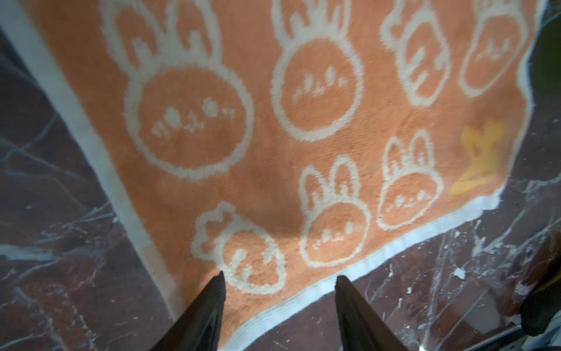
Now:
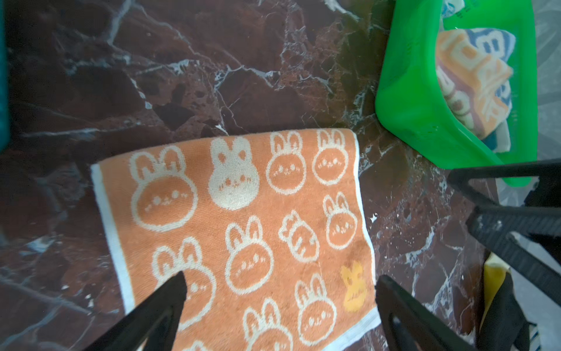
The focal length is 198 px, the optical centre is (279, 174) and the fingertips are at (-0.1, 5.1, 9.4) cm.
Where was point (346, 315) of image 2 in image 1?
[444, 199]
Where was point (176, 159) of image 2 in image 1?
out of view
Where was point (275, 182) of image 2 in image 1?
out of view
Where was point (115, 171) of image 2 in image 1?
out of view
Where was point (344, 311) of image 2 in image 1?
[446, 194]
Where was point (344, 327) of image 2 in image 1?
[437, 213]
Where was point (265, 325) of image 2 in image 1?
[334, 197]
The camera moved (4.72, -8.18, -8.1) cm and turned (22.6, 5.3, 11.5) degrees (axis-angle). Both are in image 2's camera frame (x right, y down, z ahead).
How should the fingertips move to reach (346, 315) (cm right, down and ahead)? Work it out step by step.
Same point in image 1: (444, 199)
Lens distortion: small
With the camera's turn undone = (444, 199) rotated by (-22.6, -5.3, -11.5) degrees = (439, 246)
Shift in x = 439 − 346 = 93 px
Pixels from centre = 439 − 279 = 160 px
Depth = (focal length × move right − pixels from centre × move ahead) / shift = (198 × 4.72 − 160 × (-8.1)) / 93 = (934.56 − (-1296)) / 93 = 2230.56 / 93 = 24.0 cm
Right of the camera ≈ 8.1 cm
Down from the camera ≈ 16.0 cm
From the fingertips = (right, down, depth) − fingertips = (8.1, 16.0, 24.0) − (-0.1, 5.1, 9.4) = (8.2, 10.9, 14.6) cm
Would the fingertips close on that exact spot? no
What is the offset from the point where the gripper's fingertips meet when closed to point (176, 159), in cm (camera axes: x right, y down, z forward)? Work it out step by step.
Same point in image 1: out of view, so can't triangulate
Depth by eye ≈ 16.5 cm
Right of the camera = (x − centre x) × depth / focal length = (176 − 279) × 16.5 / 198 = -8.6 cm
Down from the camera = (y − centre y) × depth / focal length = (159 − 174) × 16.5 / 198 = -1.2 cm
From the fingertips = (right, down, depth) − fingertips = (-8.6, -1.2, 16.5) − (-0.1, 5.1, 9.4) = (-8.5, -6.3, 7.1) cm
Would the fingertips close on that exact spot? no
